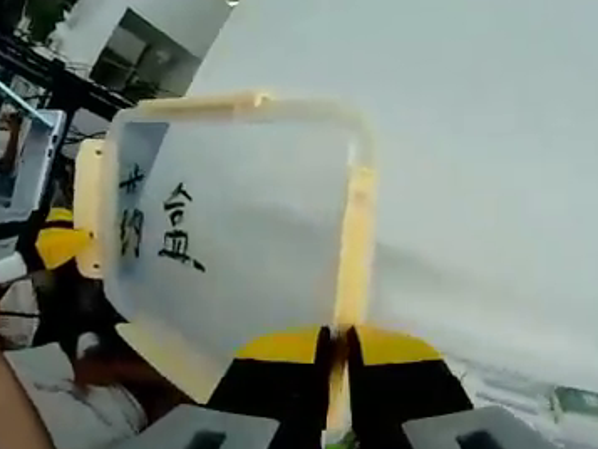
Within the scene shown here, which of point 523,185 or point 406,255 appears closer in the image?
point 523,185

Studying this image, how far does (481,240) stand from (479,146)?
0.071m

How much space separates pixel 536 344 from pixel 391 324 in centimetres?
10.6

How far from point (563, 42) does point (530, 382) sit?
264 mm

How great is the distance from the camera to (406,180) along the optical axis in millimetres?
265

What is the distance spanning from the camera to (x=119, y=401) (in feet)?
2.414

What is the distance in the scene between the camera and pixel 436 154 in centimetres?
25.4

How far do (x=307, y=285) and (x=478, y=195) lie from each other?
0.510 feet

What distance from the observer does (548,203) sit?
199 mm

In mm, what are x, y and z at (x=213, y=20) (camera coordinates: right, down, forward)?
(-505, -1102, 1699)

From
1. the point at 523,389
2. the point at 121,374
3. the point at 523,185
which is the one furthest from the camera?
the point at 121,374

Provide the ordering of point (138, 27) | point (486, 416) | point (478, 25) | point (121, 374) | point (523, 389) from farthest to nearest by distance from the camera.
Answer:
point (138, 27)
point (121, 374)
point (478, 25)
point (523, 389)
point (486, 416)

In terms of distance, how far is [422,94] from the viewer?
270mm

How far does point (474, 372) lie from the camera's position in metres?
0.207

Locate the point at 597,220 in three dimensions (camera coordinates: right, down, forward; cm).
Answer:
(19.6, 0.6, 17.5)

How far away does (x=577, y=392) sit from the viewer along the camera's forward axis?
16.1 centimetres

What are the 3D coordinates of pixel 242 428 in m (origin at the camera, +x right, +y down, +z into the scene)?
(-0.012, 0.041, 0.062)

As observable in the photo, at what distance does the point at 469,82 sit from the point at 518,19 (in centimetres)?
8.3

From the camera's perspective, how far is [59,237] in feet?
0.741

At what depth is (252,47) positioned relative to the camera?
0.424 metres

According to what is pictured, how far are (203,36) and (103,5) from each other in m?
0.613

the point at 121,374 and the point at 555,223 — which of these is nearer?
the point at 555,223

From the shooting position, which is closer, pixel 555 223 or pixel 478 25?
pixel 555 223
